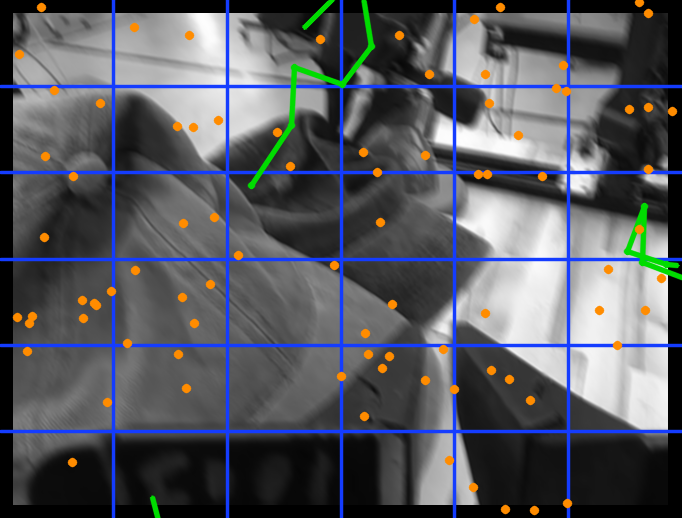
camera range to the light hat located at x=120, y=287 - 7.1 inches.
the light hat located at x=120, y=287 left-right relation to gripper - Left.
